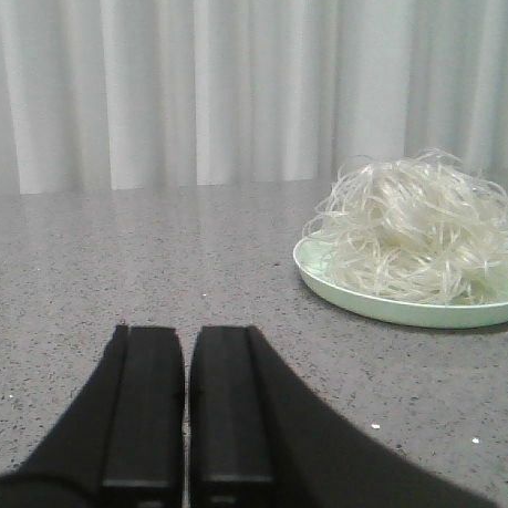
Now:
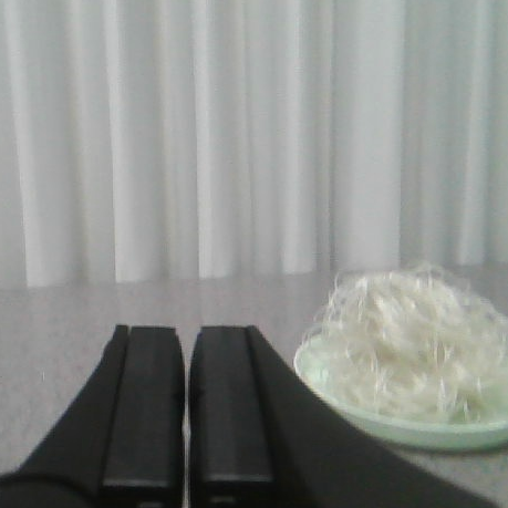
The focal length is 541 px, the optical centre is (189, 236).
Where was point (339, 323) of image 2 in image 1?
[341, 212]
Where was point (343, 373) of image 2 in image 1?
[344, 260]
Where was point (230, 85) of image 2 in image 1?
out of view
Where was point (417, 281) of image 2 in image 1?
[426, 168]
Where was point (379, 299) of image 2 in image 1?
[384, 186]
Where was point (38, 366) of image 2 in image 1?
[33, 262]
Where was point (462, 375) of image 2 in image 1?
[468, 258]
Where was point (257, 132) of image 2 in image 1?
[259, 28]
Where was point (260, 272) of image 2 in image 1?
[259, 180]
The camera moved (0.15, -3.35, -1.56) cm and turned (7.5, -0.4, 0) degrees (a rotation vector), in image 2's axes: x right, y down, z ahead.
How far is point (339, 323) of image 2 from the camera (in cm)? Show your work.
Match in image 1: (341, 212)
Lens distortion: small
Corrected for the turn = (341, 212) rotated by (-7.5, 0.4, 0) degrees = (346, 283)
Shift in y = 283 - 323 = -40 px
Pixels from centre = 283 - 236 = 47 px
Depth = (focal length · move down - pixels from centre · move ahead) / shift = (541 · (-3.35) - 47 · (-1.56)) / (-40) = (-1812.35 - (-73.32)) / (-40) = -1739.03 / (-40) = 43.5 cm
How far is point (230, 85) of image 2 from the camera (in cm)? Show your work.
Match in image 1: out of view, so can't triangulate
Estimated depth ≈ 78.1 cm
